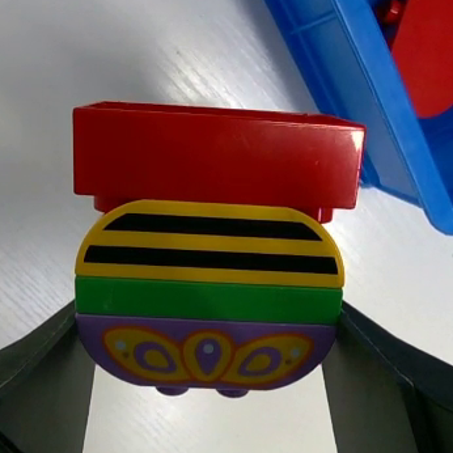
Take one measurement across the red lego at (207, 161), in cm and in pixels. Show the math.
Real size ≈ 6.2 cm
Edges: (75, 155), (359, 168)
Size in the image = √((359 - 75)² + (168 - 155)²) = 284 px
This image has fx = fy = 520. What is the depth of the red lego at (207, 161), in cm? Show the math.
Depth = focal length × real size / size in the image = 520 × 6.2 / 284 = 11.4 cm
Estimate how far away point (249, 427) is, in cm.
29.0
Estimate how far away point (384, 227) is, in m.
0.272
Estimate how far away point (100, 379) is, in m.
0.269
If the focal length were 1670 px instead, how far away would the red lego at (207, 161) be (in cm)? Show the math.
Depth = focal length × real size / size in the image = 1670 × 6.2 / 284 = 36.5 cm
